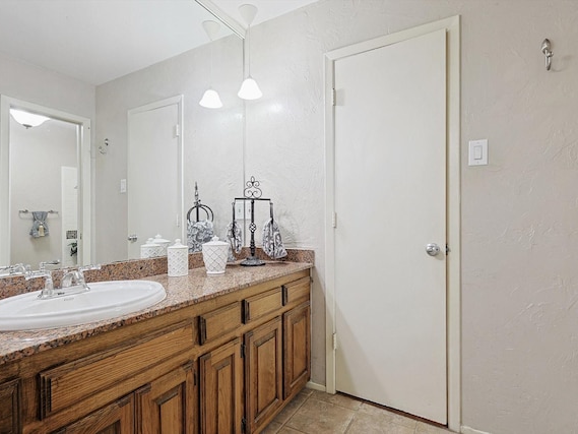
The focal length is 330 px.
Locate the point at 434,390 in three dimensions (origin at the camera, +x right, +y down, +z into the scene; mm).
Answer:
(759, 908, 1748)

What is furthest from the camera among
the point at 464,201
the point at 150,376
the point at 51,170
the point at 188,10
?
the point at 188,10

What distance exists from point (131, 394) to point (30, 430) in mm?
267

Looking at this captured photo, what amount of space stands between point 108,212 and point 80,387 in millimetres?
934

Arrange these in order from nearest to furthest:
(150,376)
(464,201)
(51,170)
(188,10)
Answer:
(150,376), (51,170), (464,201), (188,10)

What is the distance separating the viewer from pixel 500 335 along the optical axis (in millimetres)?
1595

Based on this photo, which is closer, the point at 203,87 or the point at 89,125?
the point at 89,125

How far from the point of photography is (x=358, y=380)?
6.47 ft

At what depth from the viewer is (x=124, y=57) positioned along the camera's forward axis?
1.69 metres

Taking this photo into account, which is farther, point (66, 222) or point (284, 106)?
point (284, 106)

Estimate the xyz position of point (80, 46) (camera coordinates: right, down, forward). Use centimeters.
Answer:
(-93, -76, 148)

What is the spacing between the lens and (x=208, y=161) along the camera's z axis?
7.28ft

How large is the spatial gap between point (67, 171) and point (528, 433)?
239cm

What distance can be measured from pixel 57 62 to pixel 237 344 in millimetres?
1422

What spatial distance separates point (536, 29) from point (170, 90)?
6.11ft

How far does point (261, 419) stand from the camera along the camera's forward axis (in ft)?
5.27

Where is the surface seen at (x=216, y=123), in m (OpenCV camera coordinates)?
(-0.49, -0.64, 2.25)

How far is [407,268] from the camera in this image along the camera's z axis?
1.81 meters

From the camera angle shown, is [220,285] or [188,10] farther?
[188,10]

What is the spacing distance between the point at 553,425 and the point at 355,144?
164cm

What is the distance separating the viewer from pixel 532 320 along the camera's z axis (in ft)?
5.02

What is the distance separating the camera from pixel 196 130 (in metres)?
2.13

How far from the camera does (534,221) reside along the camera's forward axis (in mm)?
1527
